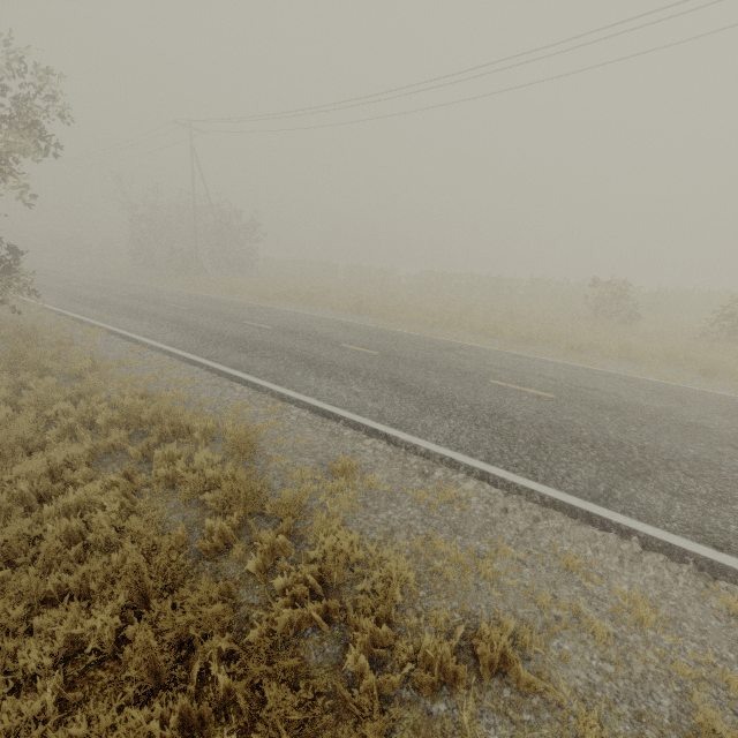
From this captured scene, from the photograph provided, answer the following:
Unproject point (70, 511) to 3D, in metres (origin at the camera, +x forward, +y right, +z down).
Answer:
(4.91, -3.97, 1.90)

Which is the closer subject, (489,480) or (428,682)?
(428,682)

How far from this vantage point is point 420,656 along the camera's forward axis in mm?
3186

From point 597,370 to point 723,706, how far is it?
9.05 metres

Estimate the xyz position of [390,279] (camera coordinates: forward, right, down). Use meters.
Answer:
(29.78, 1.72, -7.21)

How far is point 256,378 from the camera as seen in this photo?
9.32m

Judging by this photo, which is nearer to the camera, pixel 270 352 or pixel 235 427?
pixel 235 427

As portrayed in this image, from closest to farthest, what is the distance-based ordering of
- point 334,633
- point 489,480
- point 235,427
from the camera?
point 334,633
point 489,480
point 235,427

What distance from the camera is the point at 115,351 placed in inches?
457

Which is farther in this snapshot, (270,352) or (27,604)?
(270,352)

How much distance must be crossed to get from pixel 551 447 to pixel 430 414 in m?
2.28

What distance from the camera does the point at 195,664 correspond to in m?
3.16

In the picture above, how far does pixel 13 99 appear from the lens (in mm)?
9250

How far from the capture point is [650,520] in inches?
193

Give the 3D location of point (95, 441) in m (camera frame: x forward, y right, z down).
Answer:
(6.23, -4.62, 1.22)

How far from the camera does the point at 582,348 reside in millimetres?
13516

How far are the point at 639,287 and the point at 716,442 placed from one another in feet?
63.2

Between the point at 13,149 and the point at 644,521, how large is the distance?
16.0 m

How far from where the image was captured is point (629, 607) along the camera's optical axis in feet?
12.8

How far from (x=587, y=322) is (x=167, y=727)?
18.6 meters

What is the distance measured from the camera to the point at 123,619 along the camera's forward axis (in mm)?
3330

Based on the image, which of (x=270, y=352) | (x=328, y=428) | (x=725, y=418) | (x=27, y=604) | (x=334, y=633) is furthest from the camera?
(x=270, y=352)
